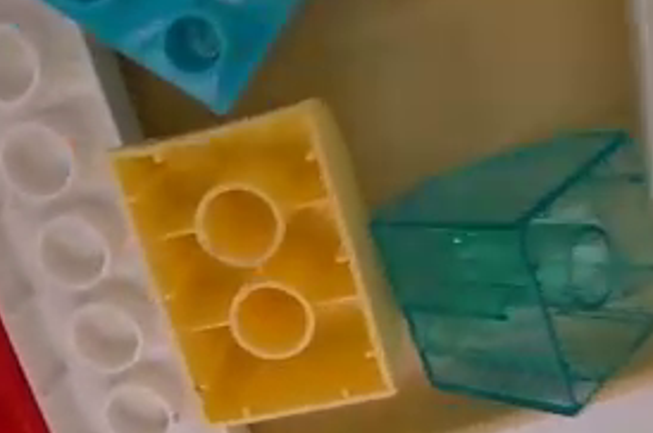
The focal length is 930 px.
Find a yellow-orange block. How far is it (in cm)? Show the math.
Position in the image: (246, 212)
Edges: (220, 128), (313, 410)
Size in the image = sqrt((313 - 220)^2 + (410 - 128)^2) = 297 px
Actual size: about 4.7 cm
Depth = focal length * actual size / size in the image = 930 * 4.7 / 297 = 14.7 cm
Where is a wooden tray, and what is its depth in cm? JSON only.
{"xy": [506, 55], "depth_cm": 14.9}
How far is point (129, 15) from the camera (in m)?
0.121
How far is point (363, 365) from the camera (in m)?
0.144
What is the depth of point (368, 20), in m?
0.149
